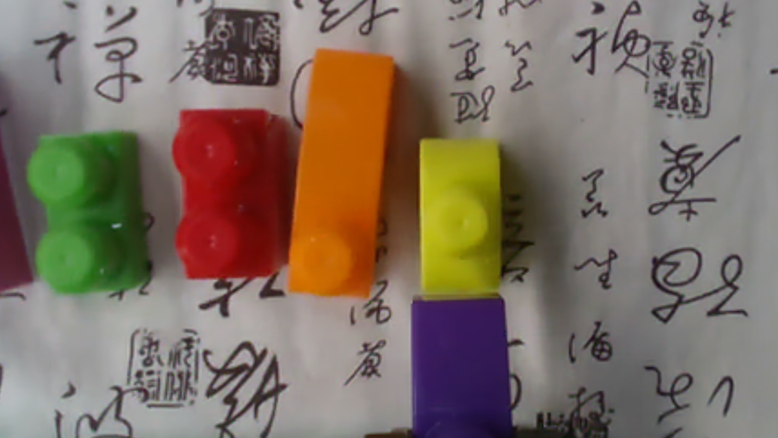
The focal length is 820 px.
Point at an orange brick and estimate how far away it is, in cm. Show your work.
Pixel: (351, 80)
Endpoints: (327, 296), (353, 53)
Span in the image = sqrt((353 - 327)**2 + (296 - 53)**2) = 244 px
Actual span ~ 9.5 cm
Distance from the camera = focal length * actual span / span in the image = 820 * 9.5 / 244 = 31.9 cm
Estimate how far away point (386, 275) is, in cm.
34.2
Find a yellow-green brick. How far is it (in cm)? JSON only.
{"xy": [460, 204], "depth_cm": 28.7}
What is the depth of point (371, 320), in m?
0.34
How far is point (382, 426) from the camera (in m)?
0.34
